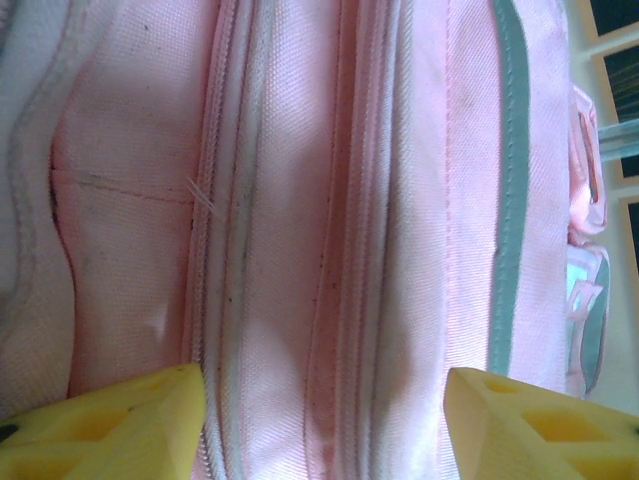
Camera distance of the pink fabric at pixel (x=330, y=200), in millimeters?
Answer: Approx. 105 mm
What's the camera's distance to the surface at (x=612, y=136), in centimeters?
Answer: Approx. 62.7 cm
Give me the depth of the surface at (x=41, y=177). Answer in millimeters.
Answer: Approx. 73 mm
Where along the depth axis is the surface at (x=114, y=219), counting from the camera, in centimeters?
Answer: Approx. 8.1 cm
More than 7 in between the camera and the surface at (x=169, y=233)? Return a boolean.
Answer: False
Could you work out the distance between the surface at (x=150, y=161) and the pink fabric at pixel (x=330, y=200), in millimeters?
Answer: Approx. 45 mm
